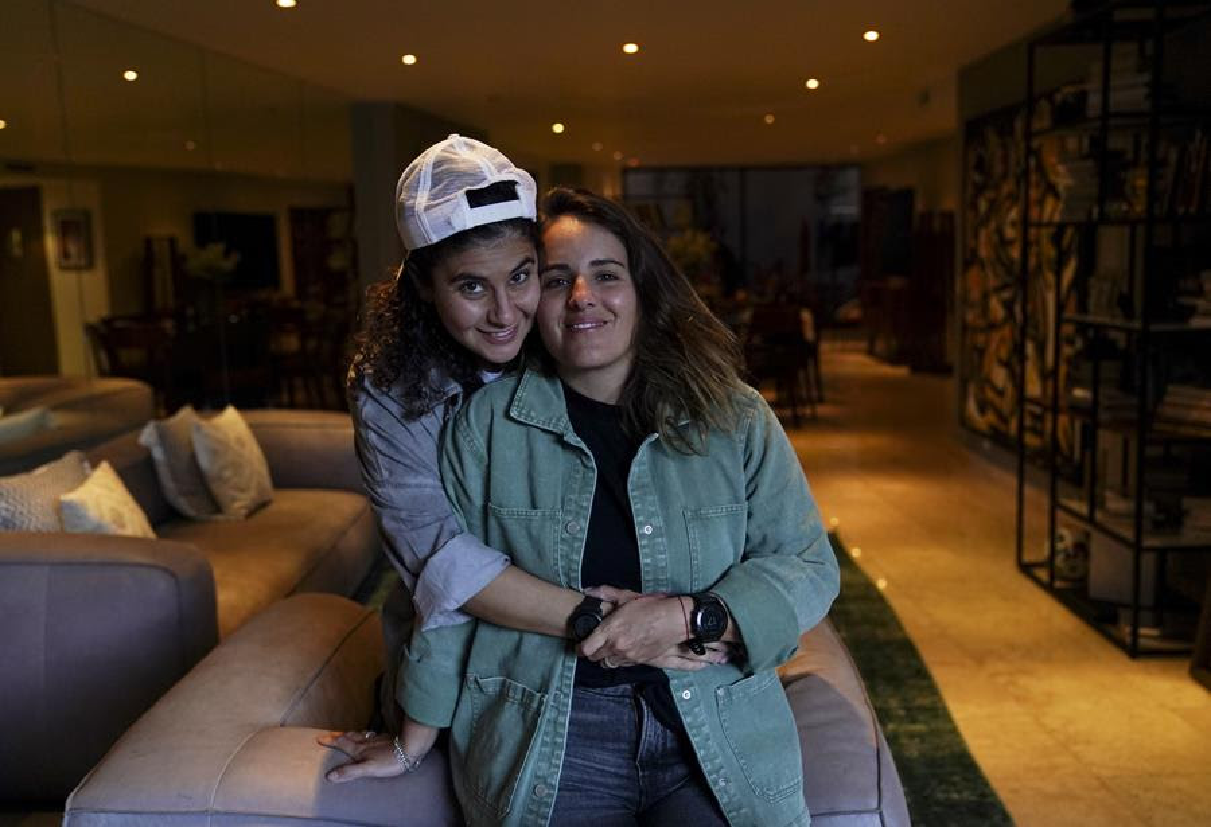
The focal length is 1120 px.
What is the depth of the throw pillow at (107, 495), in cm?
336.5
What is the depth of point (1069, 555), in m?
4.65
